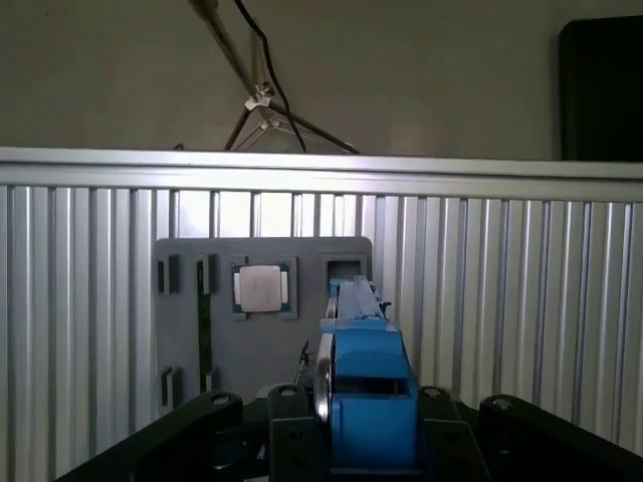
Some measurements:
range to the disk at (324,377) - 11.2 centimetres
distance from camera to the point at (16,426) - 38.3 centimetres
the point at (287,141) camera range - 113.7 centimetres
